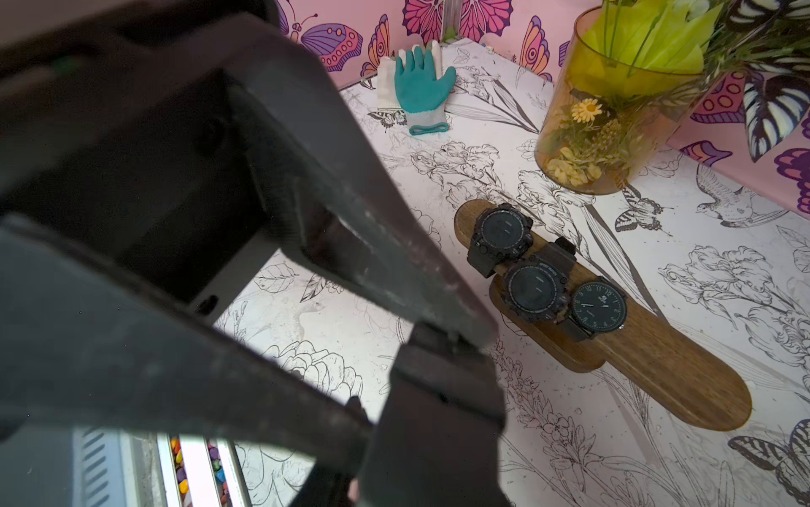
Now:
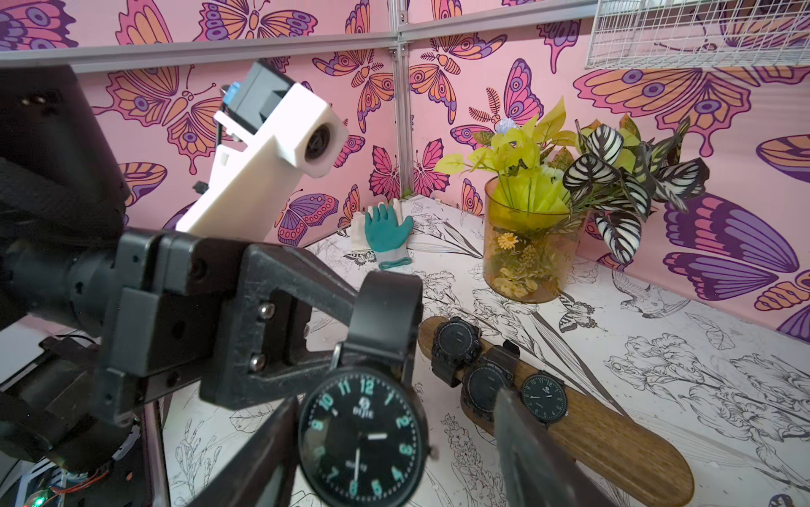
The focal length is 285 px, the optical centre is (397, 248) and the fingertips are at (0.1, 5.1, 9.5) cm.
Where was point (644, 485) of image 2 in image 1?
[691, 407]
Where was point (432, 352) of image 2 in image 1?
[471, 241]
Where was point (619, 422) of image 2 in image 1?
[681, 343]
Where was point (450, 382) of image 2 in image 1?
[486, 274]
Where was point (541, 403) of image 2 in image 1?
[593, 312]
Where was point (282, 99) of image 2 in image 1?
out of view
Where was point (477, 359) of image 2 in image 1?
[526, 256]
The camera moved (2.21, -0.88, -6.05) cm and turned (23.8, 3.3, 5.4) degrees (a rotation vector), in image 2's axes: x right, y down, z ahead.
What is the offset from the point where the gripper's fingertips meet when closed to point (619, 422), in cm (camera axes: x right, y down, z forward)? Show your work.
Same point in image 1: (681, 343)
Lens distortion: small
Corrected for the turn = (681, 343) rotated by (-23.8, -3.3, -5.4) degrees = (726, 458)
Parallax in x = 726 - 619 = 107 px
Pixels from centre = 726 - 397 = 329 px
Depth = (focal length * move right - pixels from centre * move ahead) / parallax = (285 * 2.21 - 329 * (-6.05)) / 107 = (629.85 - (-1990.45)) / 107 = 2620.3 / 107 = 24.5 cm
Right of the camera: about 19.1 cm
Down from the camera: about 14.0 cm
Offset = (right, down, depth) - fingertips = (19.1, 14.0, 24.5) - (0.1, 5.1, 9.5) = (19.0, 8.9, 15.0) cm
Would closing now pinch that exact spot? no
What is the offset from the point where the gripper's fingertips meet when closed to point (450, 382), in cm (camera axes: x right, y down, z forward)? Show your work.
Same point in image 1: (486, 274)
Lens distortion: small
Corrected for the turn = (486, 274) rotated by (-23.8, -3.3, -5.4) degrees = (487, 395)
Parallax in x = 487 - 450 = 37 px
Pixels from centre = 487 - 397 = 90 px
Depth = (focal length * move right - pixels from centre * move ahead) / parallax = (285 * 2.21 - 90 * (-6.05)) / 37 = (629.85 - (-544.5)) / 37 = 1174.35 / 37 = 31.7 cm
Right of the camera: about 5.9 cm
Down from the camera: about 13.8 cm
Offset = (right, down, depth) - fingertips = (5.9, 13.8, 31.7) - (0.1, 5.1, 9.5) = (5.8, 8.7, 22.2) cm
Would closing now pinch that exact spot? no
